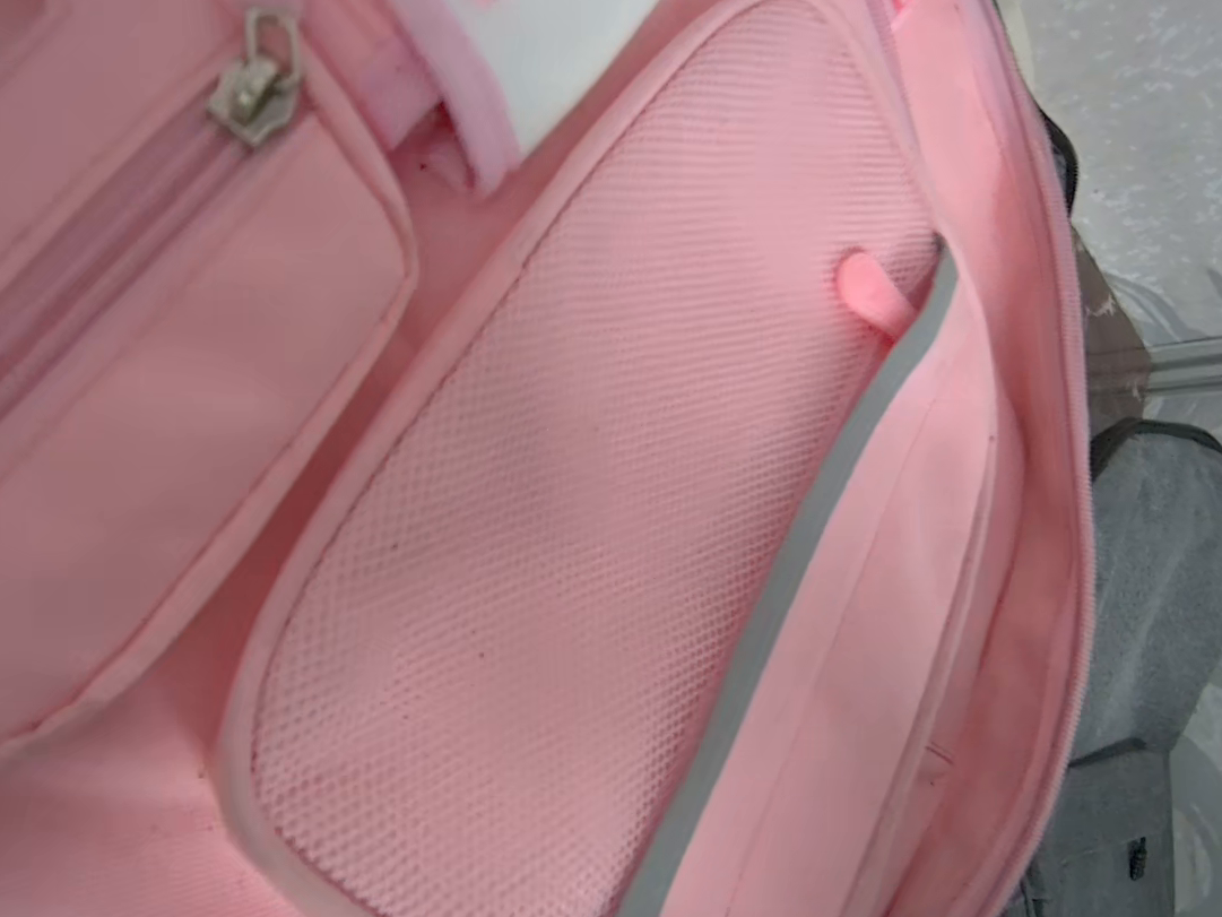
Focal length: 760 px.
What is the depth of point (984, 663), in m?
0.211
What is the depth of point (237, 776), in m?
0.110
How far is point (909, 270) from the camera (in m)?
0.196
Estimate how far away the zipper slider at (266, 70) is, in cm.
10.1
